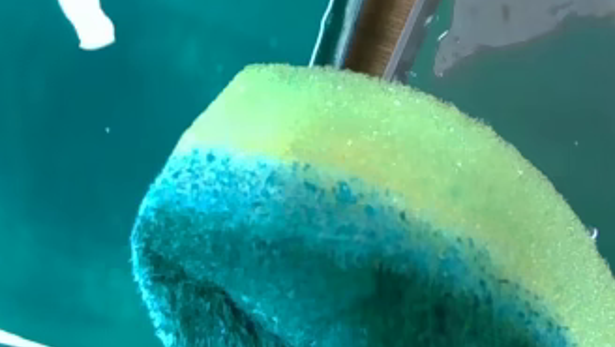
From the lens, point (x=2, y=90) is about 10.8 inches away.
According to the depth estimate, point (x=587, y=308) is 2.9 inches from the camera.
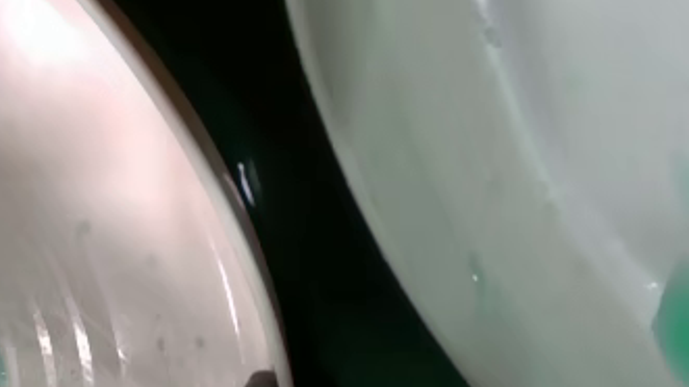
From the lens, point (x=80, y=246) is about 4.0 inches away.
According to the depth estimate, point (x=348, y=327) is 3.8 inches from the camera.
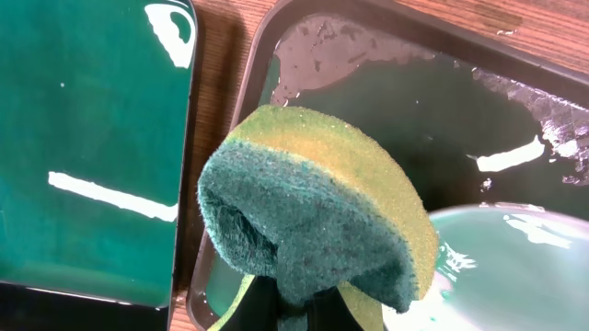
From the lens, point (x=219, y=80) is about 7.9 inches away.
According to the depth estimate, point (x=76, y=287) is 10.3 inches from the camera.
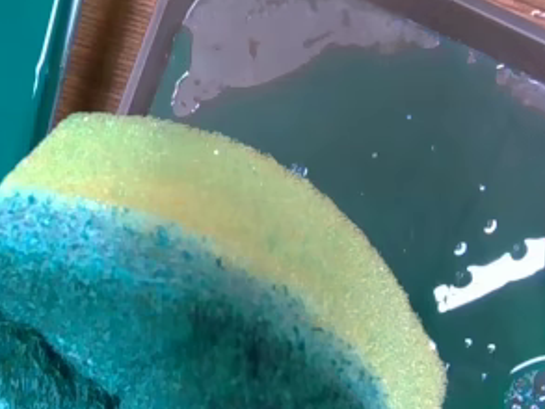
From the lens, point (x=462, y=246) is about 11.5 inches away.
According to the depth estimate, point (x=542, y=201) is 11.7 inches from the camera.
